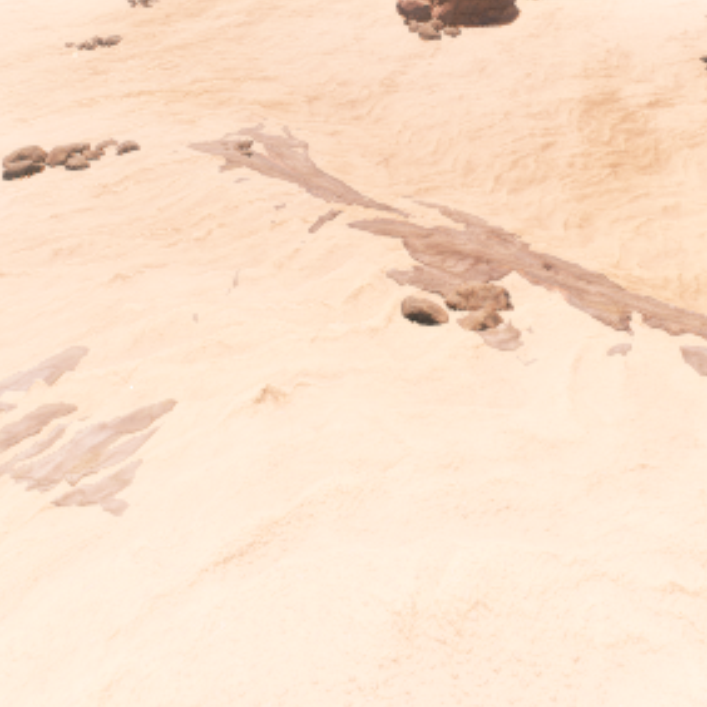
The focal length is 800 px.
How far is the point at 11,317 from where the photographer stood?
2983 millimetres

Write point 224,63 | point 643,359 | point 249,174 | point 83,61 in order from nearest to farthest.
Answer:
point 643,359
point 249,174
point 224,63
point 83,61

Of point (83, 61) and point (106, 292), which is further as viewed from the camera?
point (83, 61)

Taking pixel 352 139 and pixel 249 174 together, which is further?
pixel 352 139

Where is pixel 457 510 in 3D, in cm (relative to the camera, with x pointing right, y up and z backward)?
(17, -24, -136)

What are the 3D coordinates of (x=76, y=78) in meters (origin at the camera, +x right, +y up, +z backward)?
(-2.91, 2.94, -8.48)

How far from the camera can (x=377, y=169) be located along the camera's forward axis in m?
6.82

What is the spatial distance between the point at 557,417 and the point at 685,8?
9879 millimetres

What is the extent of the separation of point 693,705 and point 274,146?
5.92 metres

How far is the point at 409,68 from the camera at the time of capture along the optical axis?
8522mm

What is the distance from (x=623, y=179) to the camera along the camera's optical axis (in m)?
6.38

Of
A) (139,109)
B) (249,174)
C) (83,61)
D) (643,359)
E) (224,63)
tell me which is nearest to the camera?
(643,359)

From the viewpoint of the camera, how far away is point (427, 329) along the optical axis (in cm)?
205

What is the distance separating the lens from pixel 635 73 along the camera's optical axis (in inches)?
312

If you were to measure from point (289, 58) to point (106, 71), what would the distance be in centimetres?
197

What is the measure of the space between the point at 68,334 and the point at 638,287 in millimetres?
3675

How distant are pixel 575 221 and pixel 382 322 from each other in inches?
169

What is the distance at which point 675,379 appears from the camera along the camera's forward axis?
5.78 ft

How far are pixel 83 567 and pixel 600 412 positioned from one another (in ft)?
3.08

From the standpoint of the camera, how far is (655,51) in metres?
8.35

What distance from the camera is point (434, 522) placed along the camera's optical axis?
4.38ft

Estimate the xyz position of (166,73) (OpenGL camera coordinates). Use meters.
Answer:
(-1.98, 3.00, -8.42)

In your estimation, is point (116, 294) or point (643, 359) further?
point (116, 294)
